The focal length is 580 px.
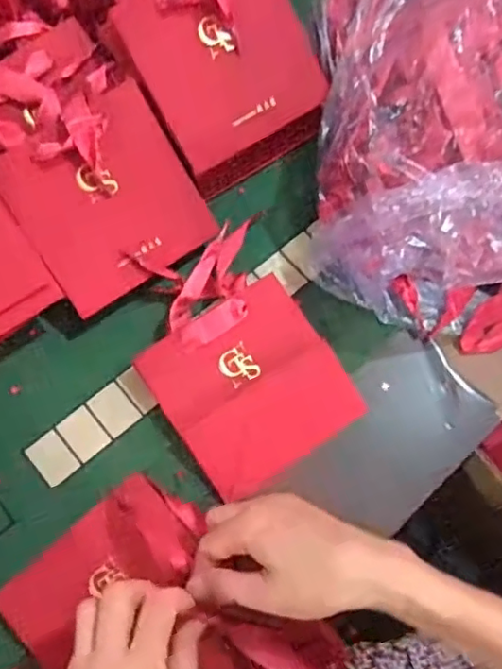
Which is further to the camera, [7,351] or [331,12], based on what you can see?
[331,12]

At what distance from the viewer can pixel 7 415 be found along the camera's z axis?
0.459 m

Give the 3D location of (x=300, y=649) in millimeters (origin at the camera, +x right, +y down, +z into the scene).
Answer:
(36, 228, 411)

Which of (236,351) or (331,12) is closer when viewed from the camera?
(236,351)

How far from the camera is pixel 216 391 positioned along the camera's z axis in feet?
1.524

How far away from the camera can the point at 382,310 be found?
505 mm

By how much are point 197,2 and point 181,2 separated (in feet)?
0.039

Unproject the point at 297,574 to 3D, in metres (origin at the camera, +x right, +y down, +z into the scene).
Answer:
(0.026, 0.136, 0.325)

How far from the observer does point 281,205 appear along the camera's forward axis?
1.785 ft

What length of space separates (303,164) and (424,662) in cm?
44.3

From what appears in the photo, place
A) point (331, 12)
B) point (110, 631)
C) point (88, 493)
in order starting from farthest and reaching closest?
1. point (331, 12)
2. point (88, 493)
3. point (110, 631)

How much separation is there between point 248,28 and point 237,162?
0.339 ft

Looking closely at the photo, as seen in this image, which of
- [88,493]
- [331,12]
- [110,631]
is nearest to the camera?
[110,631]

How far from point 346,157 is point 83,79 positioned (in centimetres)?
21.8

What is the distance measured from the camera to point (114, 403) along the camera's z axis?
47.4 cm

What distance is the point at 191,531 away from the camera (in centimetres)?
42.9

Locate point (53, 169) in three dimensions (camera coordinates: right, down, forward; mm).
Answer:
(-158, -131, 467)

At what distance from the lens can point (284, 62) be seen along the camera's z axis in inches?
19.75

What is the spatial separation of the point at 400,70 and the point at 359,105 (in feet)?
0.137

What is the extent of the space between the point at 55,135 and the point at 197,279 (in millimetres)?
159

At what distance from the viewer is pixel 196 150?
495mm

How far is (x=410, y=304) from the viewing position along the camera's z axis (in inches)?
19.69
